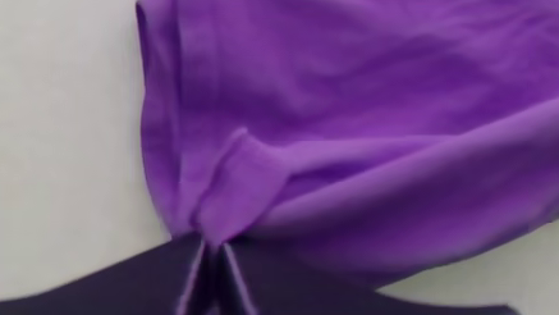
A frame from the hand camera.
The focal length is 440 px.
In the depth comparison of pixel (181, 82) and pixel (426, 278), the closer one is pixel (181, 82).
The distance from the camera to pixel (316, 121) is 207 millimetres.
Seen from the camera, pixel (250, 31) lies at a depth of 200 millimetres.
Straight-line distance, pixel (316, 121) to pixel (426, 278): 122 millimetres.
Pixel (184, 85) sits 195 millimetres from the camera.
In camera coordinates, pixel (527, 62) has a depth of 232 millimetres.
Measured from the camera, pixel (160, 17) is 195 millimetres away.
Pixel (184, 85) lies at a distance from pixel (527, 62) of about 199 millimetres.
